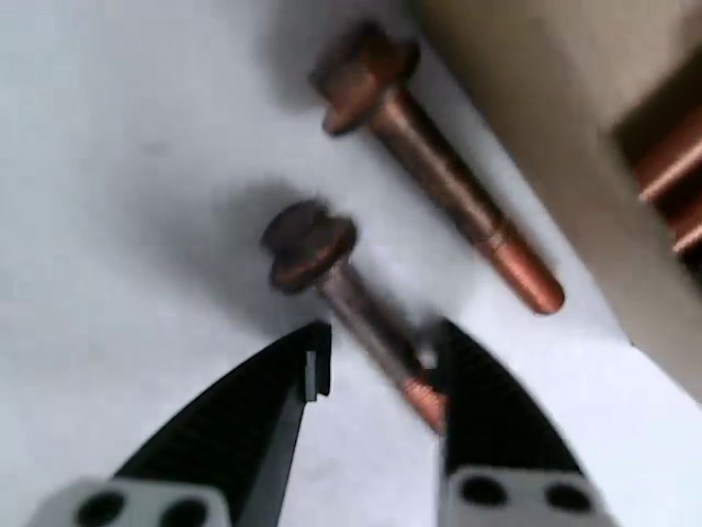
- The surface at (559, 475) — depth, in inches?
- I'd estimate 3.0 in.
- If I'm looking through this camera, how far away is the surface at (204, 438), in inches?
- 3.5 in from the camera.
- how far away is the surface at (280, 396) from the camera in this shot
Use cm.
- Maybe 10.1 cm.
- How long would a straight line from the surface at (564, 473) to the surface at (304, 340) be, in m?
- I get 0.061 m.
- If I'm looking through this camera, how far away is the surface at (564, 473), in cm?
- About 7.9 cm.
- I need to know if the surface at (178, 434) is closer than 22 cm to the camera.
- Yep
